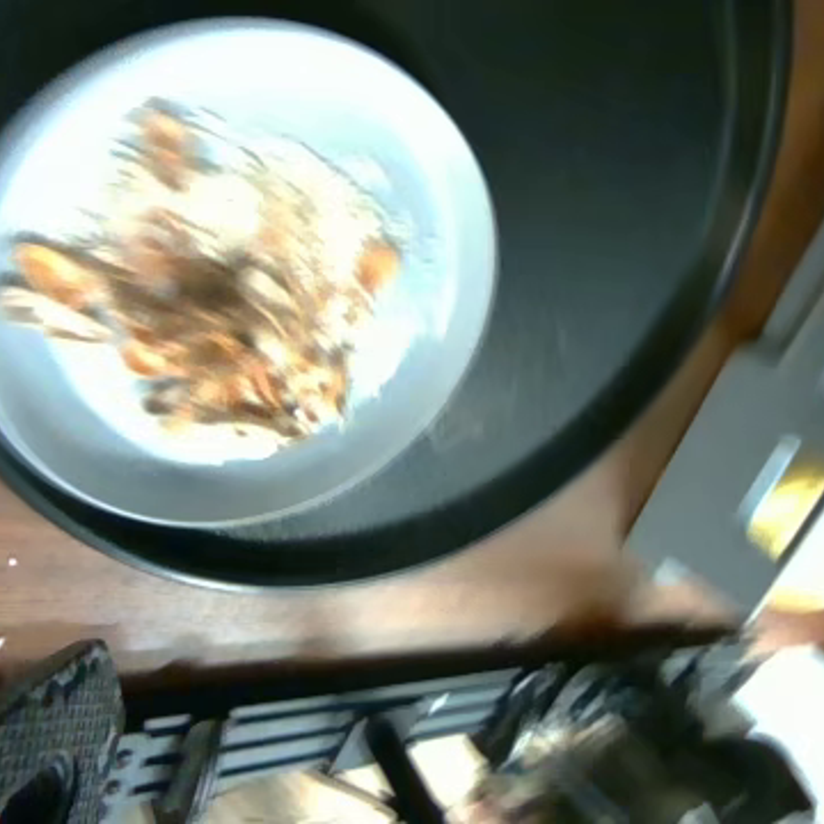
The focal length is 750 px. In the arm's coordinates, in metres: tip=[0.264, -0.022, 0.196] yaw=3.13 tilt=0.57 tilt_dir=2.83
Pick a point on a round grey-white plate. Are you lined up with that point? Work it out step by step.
Round grey-white plate: at (271, 78)
Going straight down, the gripper lands at: (153, 208)
Error right in the picture ≈ 0.045 m
Error up in the picture ≈ 0.034 m
Picture right, in the arm's axes = (cos(yaw), sin(yaw)) = (cos(3.13), sin(3.13)) = (-1.000, 0.012)
Picture up, in the arm's axes = (-sin(yaw), cos(yaw)) = (-0.012, -1.000)
Move = error right * picture right + error up * picture up = 0.045 * (-1.000, 0.012) + 0.034 * (-0.012, -1.000) = (-0.045, -0.033) m
Target = tip + move = (0.264, -0.022) + (-0.045, -0.033) = (0.219, -0.055) m
Distance to move = sqrt((-0.045)^2 + (-0.033)^2) = 0.056 m
Lined up (within 0.02 m)? 0.056 >= 0.02, so no
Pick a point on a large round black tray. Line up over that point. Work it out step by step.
Large round black tray: at (612, 94)
Going straight down, the gripper lands at: (153, 208)
Error right in the picture ≈ 0.194 m
Error up in the picture ≈ 0.011 m
Picture right, in the arm's axes = (cos(yaw), sin(yaw)) = (cos(3.13), sin(3.13)) = (-1.000, 0.012)
Picture up, in the arm's axes = (-sin(yaw), cos(yaw)) = (-0.012, -1.000)
Move = error right * picture right + error up * picture up = 0.194 * (-1.000, 0.012) + 0.011 * (-0.012, -1.000) = (-0.194, -0.009) m
Target = tip + move = (0.264, -0.022) + (-0.194, -0.009) = (0.070, -0.031) m
Distance to move = sqrt((-0.194)^2 + (-0.009)^2) = 0.194 m
Already lined up (within 0.02 m)? 0.194 >= 0.02, so no
